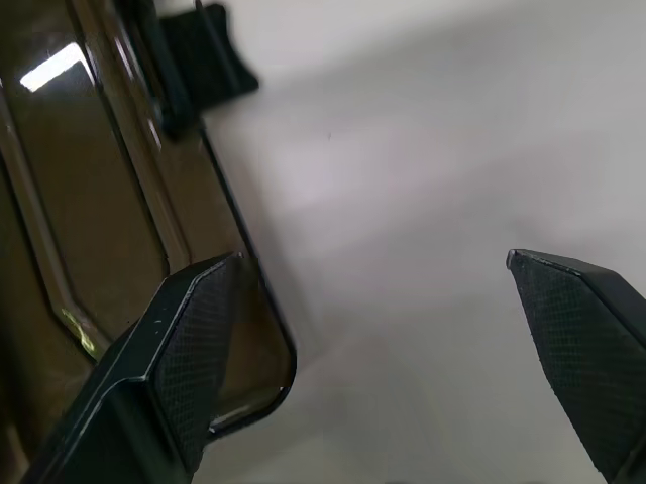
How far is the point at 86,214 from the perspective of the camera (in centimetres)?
10.1

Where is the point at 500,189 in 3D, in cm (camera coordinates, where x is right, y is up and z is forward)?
(5.2, 1.5, 11.3)

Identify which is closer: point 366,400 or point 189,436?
point 189,436

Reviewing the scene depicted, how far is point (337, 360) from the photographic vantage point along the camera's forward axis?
10.2 centimetres

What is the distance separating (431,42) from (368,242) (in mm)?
66

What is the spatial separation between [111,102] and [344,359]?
3.74 inches

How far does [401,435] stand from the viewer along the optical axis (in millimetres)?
97

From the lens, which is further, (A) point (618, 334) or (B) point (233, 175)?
(B) point (233, 175)

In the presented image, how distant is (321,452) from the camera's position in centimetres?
9.5

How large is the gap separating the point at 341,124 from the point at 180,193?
50 millimetres

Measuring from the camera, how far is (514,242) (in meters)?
0.110

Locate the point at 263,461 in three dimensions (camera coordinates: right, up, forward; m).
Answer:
(-0.013, -0.051, 0.092)

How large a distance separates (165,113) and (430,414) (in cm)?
10.6

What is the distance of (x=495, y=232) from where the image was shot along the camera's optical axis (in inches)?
4.34

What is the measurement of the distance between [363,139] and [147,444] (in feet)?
0.302

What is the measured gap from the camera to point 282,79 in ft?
0.386

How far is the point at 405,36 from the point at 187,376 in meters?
0.113

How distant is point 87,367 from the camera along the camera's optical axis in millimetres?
94

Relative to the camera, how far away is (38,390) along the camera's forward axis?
3.76 inches

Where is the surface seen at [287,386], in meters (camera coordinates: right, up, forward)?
(-0.008, -0.036, 0.099)
